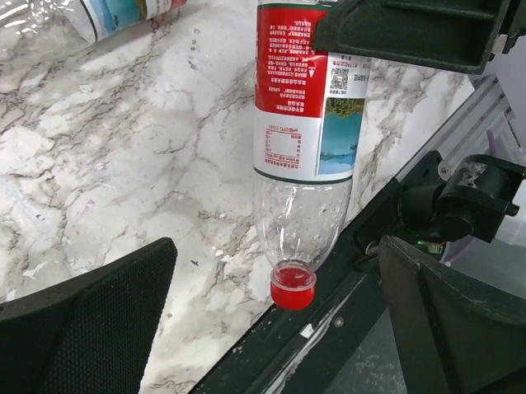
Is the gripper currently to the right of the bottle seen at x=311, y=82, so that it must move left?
no
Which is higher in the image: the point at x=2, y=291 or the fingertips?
In the image, the fingertips appear higher than the point at x=2, y=291.
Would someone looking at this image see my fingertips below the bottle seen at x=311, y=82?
Yes.
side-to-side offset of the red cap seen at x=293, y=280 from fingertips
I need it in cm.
It's 0.8 centimetres right.
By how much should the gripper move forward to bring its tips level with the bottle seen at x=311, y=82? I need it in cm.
The bottle seen at x=311, y=82: 8.1 centimetres.
